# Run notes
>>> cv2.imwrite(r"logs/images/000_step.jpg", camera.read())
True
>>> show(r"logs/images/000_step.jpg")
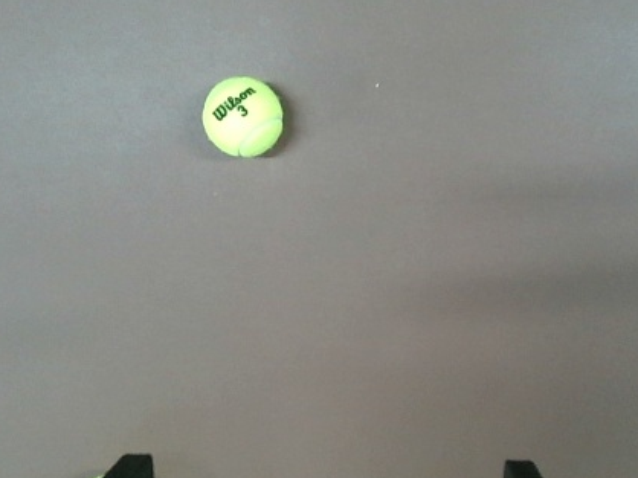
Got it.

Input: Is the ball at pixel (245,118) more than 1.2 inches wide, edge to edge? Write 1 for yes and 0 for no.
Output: 1
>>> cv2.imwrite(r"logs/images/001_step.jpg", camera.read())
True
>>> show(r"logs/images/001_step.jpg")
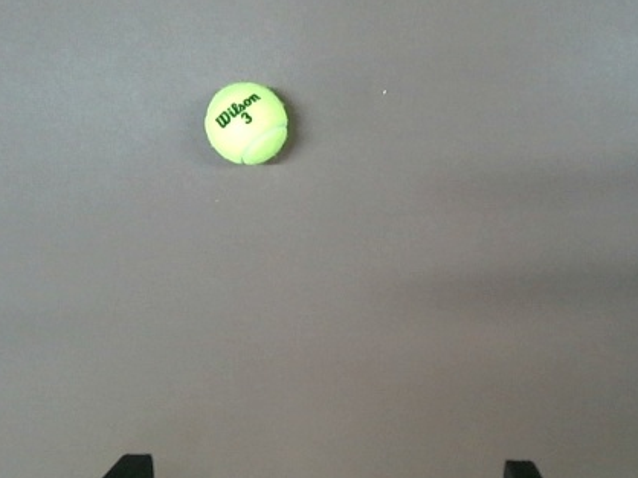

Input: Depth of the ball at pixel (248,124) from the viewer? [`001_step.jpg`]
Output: 19.0 inches
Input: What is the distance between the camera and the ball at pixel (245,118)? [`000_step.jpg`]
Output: 19.5 inches
